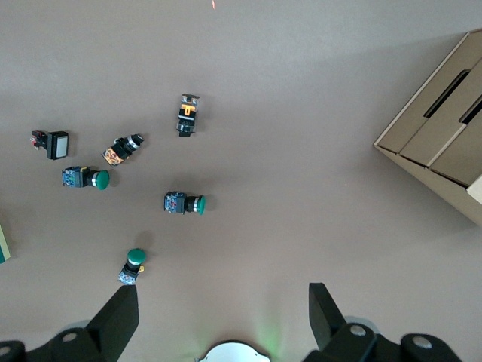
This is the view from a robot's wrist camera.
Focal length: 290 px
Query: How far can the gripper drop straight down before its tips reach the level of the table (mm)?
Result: 422 millimetres.
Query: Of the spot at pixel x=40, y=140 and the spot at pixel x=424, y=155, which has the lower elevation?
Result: The spot at pixel x=40, y=140.
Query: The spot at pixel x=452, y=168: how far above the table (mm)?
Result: 208 millimetres.
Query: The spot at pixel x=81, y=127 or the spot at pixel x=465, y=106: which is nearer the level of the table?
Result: The spot at pixel x=81, y=127.
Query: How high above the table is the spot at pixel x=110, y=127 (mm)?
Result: 0 millimetres.
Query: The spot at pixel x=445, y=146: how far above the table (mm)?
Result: 169 millimetres.
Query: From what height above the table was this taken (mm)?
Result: 557 millimetres.
